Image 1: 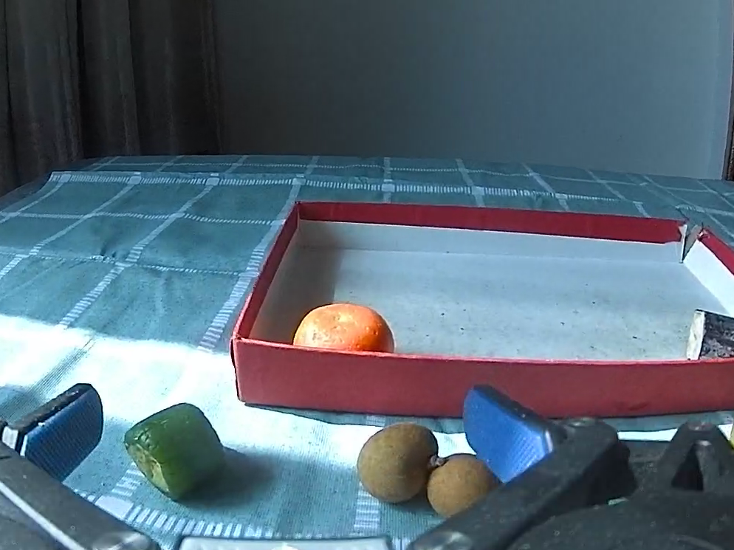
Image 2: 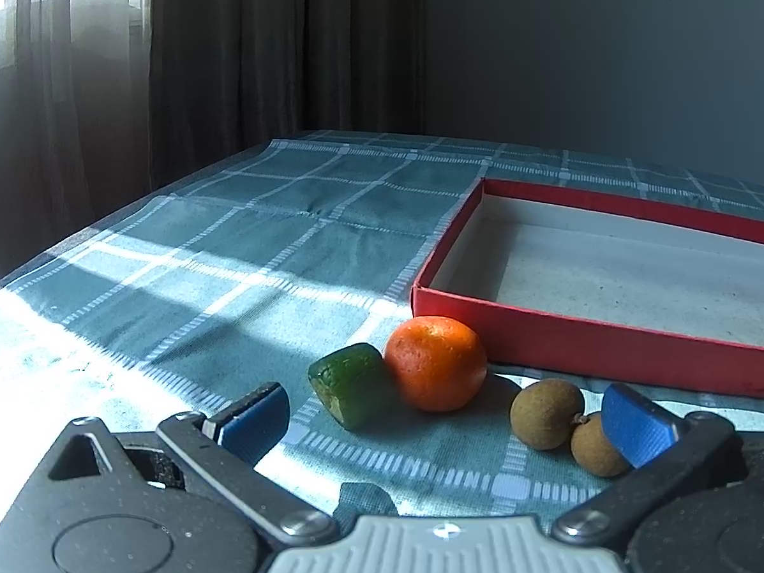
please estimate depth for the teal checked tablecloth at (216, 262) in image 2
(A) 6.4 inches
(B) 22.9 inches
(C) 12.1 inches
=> (C) 12.1 inches
